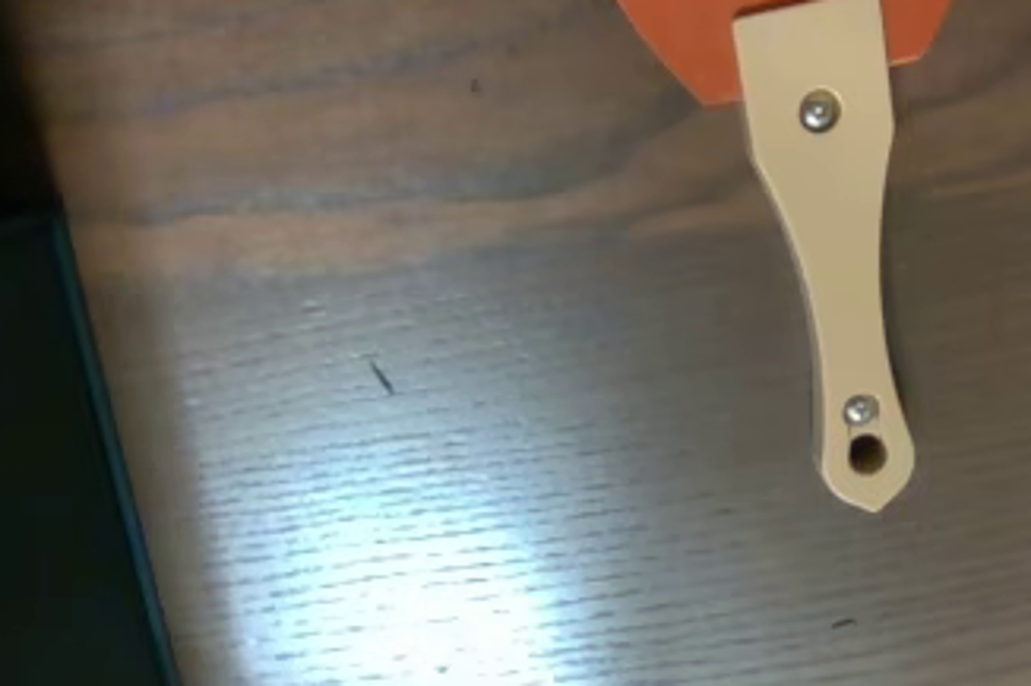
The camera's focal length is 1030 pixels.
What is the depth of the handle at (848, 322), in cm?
25.5
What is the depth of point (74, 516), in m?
0.262
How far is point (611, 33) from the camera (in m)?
0.247
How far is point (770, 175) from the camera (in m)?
0.243
